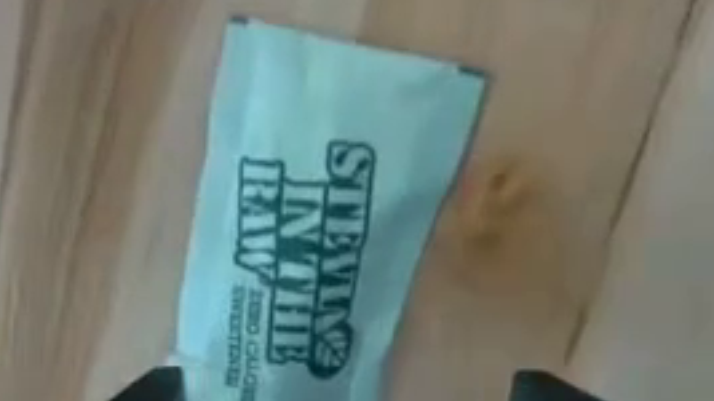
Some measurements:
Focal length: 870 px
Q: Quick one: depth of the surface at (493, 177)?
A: 11.9 cm.
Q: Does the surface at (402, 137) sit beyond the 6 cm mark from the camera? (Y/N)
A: Y.
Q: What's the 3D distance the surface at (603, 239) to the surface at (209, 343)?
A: 5.7 cm.
